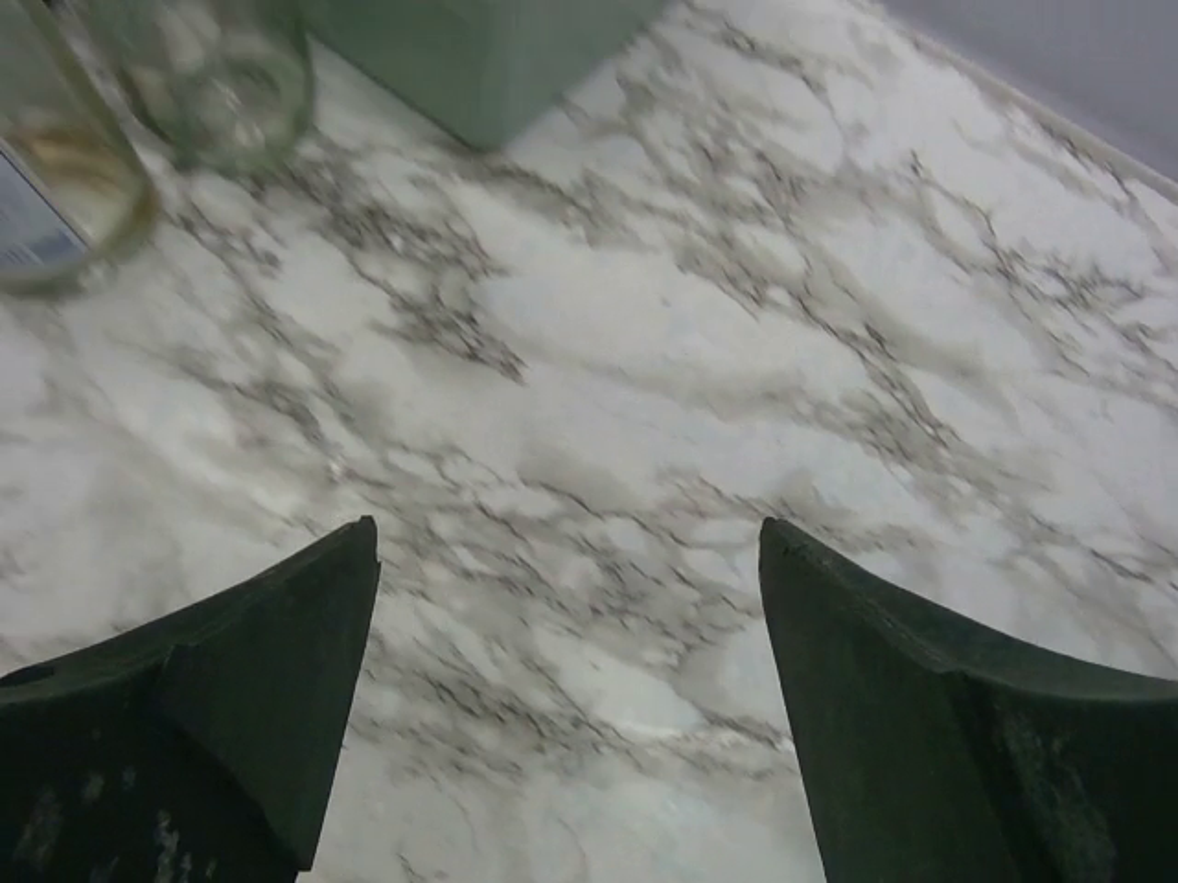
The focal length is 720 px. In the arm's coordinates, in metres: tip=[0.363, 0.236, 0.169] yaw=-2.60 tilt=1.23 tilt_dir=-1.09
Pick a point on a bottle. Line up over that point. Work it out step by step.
Bottle: pixel (80, 201)
Spot straight below the gripper: (523, 626)
Error right in the picture ≈ -0.180 m
Error up in the picture ≈ 0.157 m
Picture right, in the arm's axes = (cos(yaw), sin(yaw)) = (cos(-2.60), sin(-2.60)) = (-0.857, -0.516)
Picture up, in the arm's axes = (-sin(yaw), cos(yaw)) = (0.516, -0.857)
Move = error right × picture right + error up × picture up = -0.180 × (-0.857, -0.516) + 0.157 × (0.516, -0.857) = (0.235, -0.042) m
New position = tip + move = (0.363, 0.236) + (0.235, -0.042) = (0.598, 0.194) m
Length of the move = √(0.235² + (-0.042)²) = 0.239 m
Already lined up (within 0.02 m)? 0.239 ≥ 0.02, so no
